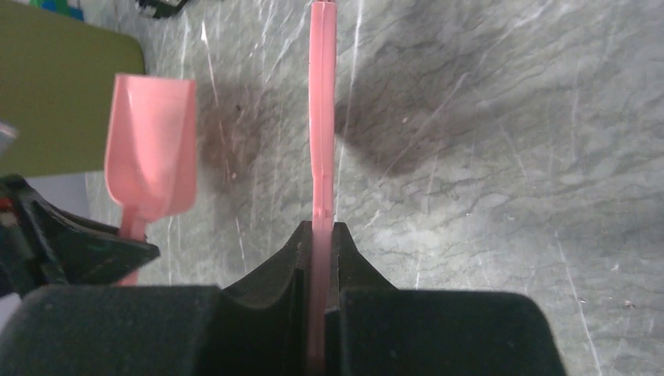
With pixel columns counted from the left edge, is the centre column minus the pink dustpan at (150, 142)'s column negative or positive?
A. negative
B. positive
B. positive
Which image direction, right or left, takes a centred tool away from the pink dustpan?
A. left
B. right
B. right
